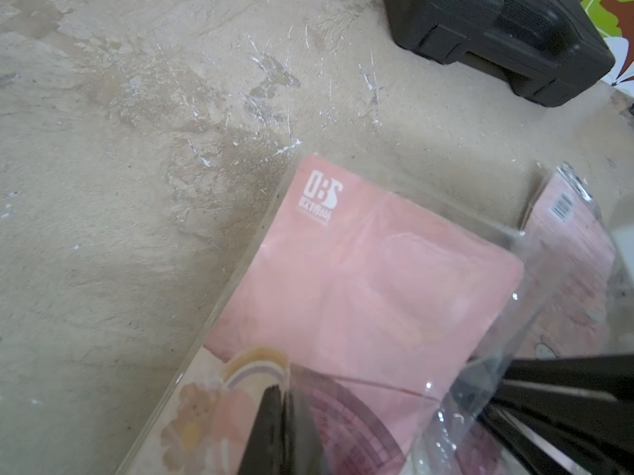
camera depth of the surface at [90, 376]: 11.6 centimetres
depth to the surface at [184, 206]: 15.7 centimetres
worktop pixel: [31, 196]
